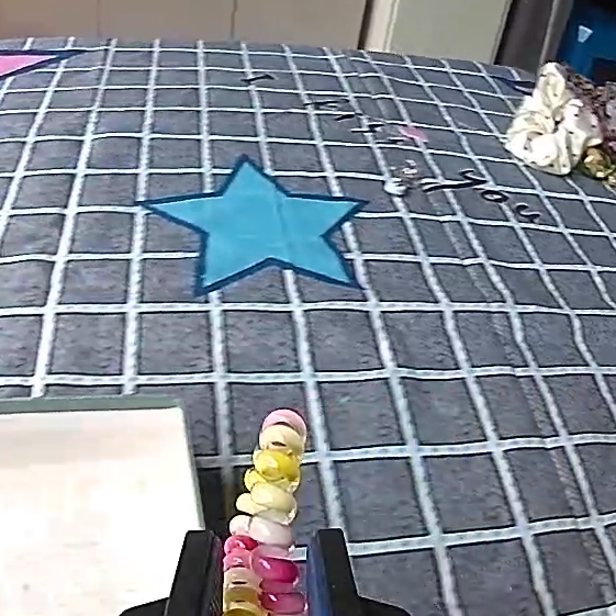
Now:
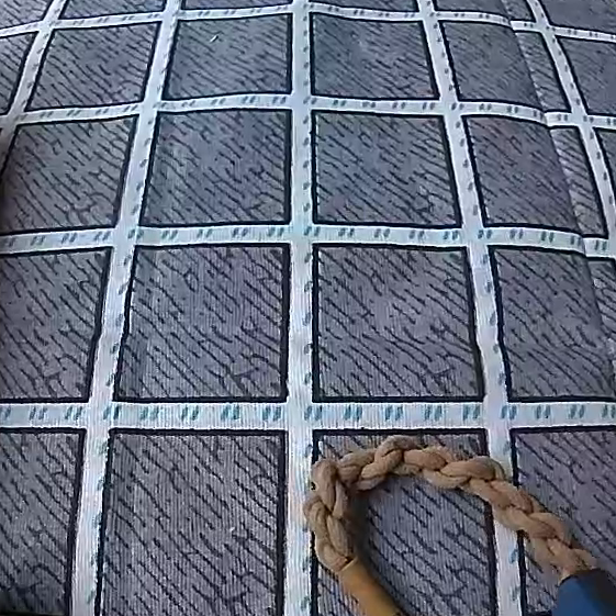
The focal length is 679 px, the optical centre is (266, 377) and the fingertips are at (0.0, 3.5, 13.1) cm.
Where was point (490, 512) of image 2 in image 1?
out of view
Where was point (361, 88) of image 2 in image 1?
[444, 436]
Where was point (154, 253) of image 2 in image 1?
[361, 560]
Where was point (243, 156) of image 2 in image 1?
[390, 492]
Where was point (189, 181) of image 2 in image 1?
[365, 510]
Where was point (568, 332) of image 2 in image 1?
[578, 575]
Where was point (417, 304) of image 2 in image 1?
[504, 573]
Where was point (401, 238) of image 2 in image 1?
[488, 537]
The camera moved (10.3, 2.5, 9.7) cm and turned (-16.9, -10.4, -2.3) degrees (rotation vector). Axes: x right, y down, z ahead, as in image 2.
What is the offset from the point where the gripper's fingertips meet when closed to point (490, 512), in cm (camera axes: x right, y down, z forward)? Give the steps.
Match in image 1: out of view, so can't triangulate
Depth by eye ≈ 12.2 cm
Right of the camera ≈ 4.2 cm
Down from the camera ≈ 2.6 cm
Offset = (right, down, depth) - fingertips = (4.2, 2.6, 12.2) - (0.0, 3.5, 13.1) = (4.2, -0.9, -0.9) cm
Between the fingers? maybe
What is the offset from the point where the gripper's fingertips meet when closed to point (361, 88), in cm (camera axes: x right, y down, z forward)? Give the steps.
Match in image 1: (444, 436)
Lens distortion: noticeable, but triangulation still works here
Corrected for the turn = (444, 436) rotated by (16.9, 10.4, 2.3) degrees = (591, 241)
Disparity in x = 591 - 361 = 230 px
Pixels from centre = 591 - 266 = 325 px
Depth = (focal length × move right - pixels from centre × move ahead) / disparity = (679 × 10.3 - 325 × 9.7) / 230 = (6993.7 - 3152.5) / 230 = 3841.2 / 230 = 16.7 cm
Right of the camera ≈ 2.5 cm
Down from the camera ≈ -7.6 cm
Offset = (right, down, depth) - fingertips = (2.5, -7.6, 16.7) - (0.0, 3.5, 13.1) = (2.5, -11.1, 3.6) cm
Between the fingers? no
